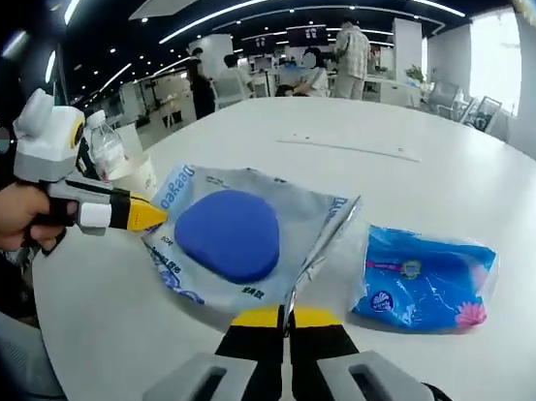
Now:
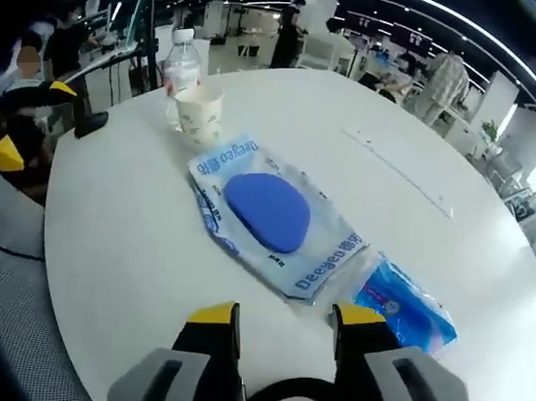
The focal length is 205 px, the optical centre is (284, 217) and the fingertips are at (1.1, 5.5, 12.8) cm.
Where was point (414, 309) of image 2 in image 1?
[437, 255]
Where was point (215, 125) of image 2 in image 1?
[154, 189]
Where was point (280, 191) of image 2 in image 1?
[232, 203]
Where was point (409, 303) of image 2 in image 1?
[428, 252]
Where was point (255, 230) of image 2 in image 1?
[219, 267]
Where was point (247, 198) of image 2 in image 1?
[200, 232]
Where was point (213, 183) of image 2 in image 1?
[162, 235]
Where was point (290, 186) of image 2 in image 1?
[241, 193]
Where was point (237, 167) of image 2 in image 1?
[181, 204]
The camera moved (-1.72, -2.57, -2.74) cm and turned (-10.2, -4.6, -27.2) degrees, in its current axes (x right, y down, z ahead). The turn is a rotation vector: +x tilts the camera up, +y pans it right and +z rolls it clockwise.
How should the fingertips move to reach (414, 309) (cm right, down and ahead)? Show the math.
In image 1: (437, 255)
Lens distortion: too large to triangulate
Depth ≈ 15.1 cm
Right of the camera ≈ 12.2 cm
Down from the camera ≈ 8.7 cm
Offset = (right, down, depth) - fingertips = (12.2, 8.7, 15.1) - (1.1, 5.5, 12.8) = (11.1, 3.2, 2.3) cm
Is that point where the fingertips would close? no
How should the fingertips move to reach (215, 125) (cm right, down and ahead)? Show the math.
In image 1: (154, 189)
Lens distortion: too large to triangulate
Depth ≈ 24.7 cm
Right of the camera ≈ -9.4 cm
Down from the camera ≈ -12.5 cm
Offset = (right, down, depth) - fingertips = (-9.4, -12.5, 24.7) - (1.1, 5.5, 12.8) = (-10.5, -18.0, 11.9) cm
Is that point where the fingertips would close? no
